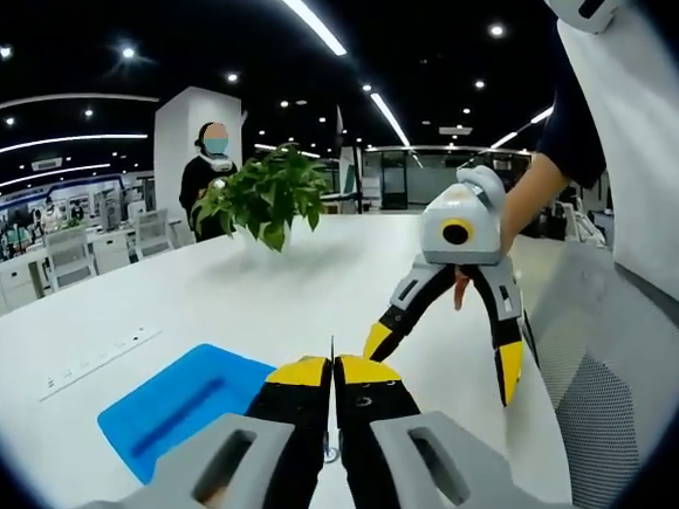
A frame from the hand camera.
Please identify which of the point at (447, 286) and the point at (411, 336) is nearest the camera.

The point at (447, 286).

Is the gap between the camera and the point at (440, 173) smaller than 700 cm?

Yes.

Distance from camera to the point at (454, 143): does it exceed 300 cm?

Yes.

